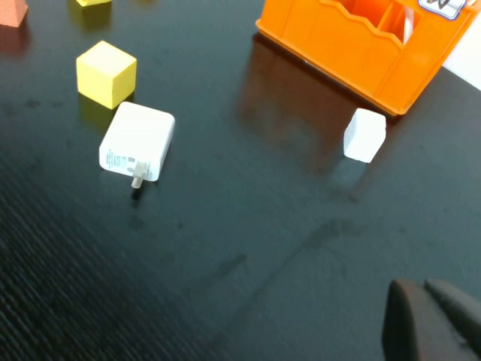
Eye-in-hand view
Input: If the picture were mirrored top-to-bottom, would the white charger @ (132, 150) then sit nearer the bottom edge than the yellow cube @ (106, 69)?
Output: no
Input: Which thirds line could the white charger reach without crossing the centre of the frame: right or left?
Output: left
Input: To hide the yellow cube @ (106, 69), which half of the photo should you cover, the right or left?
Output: left
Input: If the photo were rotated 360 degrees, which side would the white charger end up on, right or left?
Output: left
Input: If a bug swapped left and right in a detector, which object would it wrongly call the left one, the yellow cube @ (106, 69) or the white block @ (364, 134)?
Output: the white block
